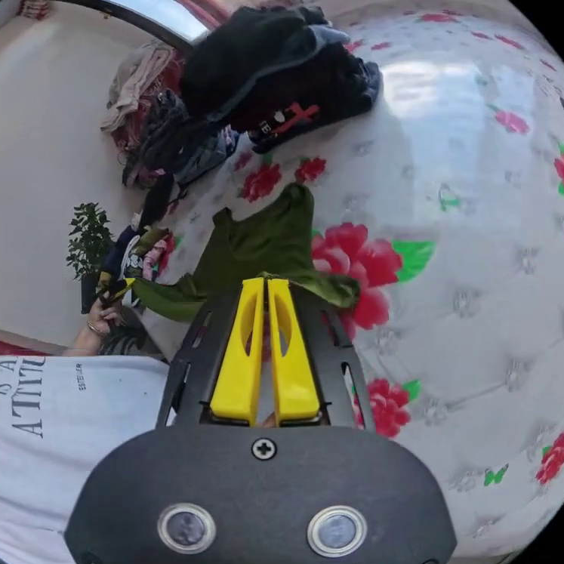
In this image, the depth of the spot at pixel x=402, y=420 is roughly 26 centimetres.
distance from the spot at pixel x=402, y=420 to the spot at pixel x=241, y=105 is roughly 82 centimetres
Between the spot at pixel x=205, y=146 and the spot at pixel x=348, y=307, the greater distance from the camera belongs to the spot at pixel x=205, y=146.
